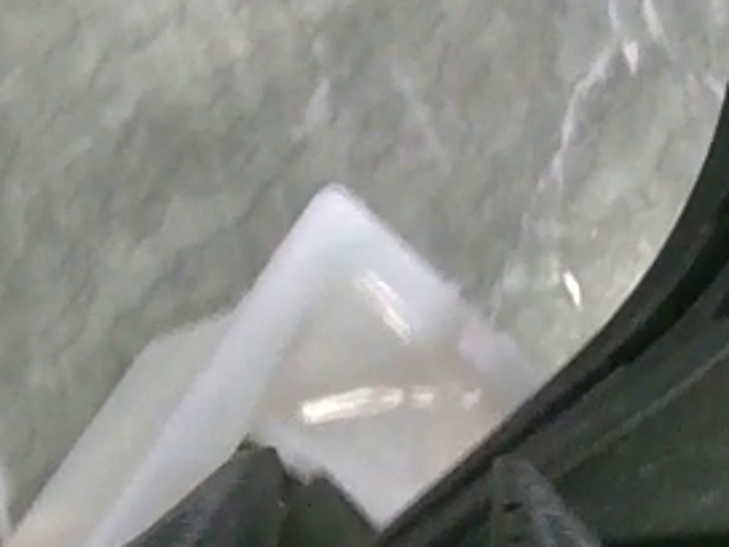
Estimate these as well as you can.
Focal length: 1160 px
<question>Camera distance of point (357, 502)? Reply in plain English.</question>
<answer>In this image, the depth of point (357, 502) is roughly 7.0 inches.</answer>
<question>Judging by depth only, is point (574, 76) nearer to the viewer than point (89, 277)?</question>
<answer>nope</answer>
<question>Please identify which of point (537, 17) and point (129, 494) is nearest the camera. Reply in plain English.</question>
<answer>Between point (537, 17) and point (129, 494), the one that comes first in depth is point (129, 494).</answer>
